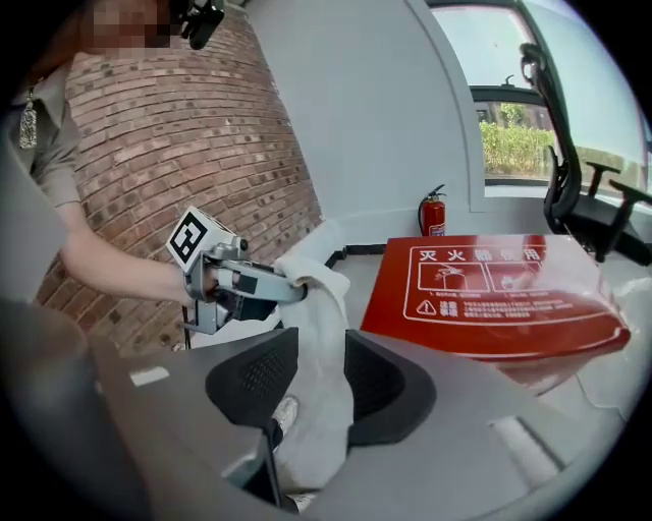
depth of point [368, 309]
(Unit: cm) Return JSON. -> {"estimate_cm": 17.3}
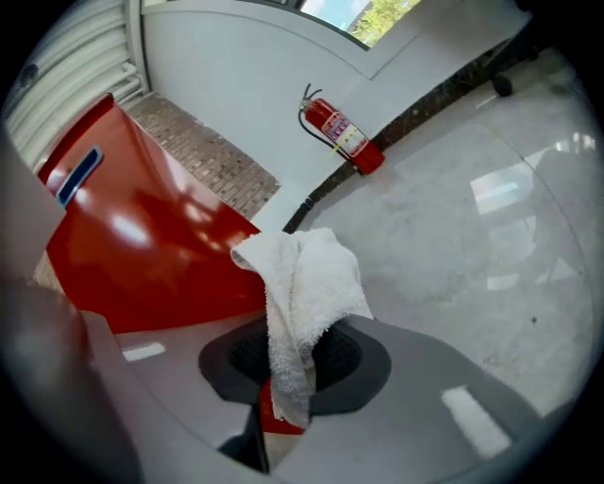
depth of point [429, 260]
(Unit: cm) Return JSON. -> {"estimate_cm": 17.0}
